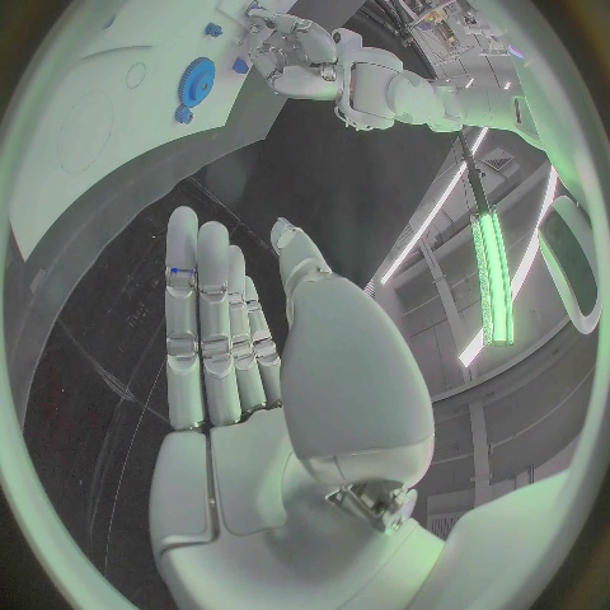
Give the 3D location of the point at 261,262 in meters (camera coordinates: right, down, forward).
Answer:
(-0.214, -0.187, 0.937)

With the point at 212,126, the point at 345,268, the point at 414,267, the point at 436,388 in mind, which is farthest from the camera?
the point at 414,267

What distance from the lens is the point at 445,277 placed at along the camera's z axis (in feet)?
6.404

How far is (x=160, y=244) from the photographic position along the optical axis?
2.055 ft

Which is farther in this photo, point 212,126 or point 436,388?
point 436,388

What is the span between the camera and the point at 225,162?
2.523ft

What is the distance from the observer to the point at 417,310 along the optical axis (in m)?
2.390

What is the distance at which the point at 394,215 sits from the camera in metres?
1.160

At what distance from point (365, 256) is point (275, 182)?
81.2cm

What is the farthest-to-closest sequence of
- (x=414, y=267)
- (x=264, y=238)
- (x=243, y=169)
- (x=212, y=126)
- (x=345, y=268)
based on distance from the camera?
(x=414, y=267) → (x=345, y=268) → (x=264, y=238) → (x=243, y=169) → (x=212, y=126)

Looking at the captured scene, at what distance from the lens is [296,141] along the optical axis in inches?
32.08

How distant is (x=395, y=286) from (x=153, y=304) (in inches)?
133.20

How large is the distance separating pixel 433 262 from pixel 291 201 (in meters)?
2.432

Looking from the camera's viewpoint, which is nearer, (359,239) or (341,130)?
(341,130)

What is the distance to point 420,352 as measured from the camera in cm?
215.0

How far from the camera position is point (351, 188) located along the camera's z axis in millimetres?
1024

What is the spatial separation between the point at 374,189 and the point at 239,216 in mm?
919

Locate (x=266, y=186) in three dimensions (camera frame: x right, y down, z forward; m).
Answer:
(-0.196, -0.557, 0.913)

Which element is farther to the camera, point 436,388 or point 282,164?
point 436,388

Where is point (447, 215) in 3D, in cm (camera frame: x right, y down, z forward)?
(275.6, -132.2, 232.8)

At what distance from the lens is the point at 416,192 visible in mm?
1082

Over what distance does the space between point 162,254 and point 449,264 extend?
3.441 metres

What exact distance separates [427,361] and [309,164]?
8.109 feet
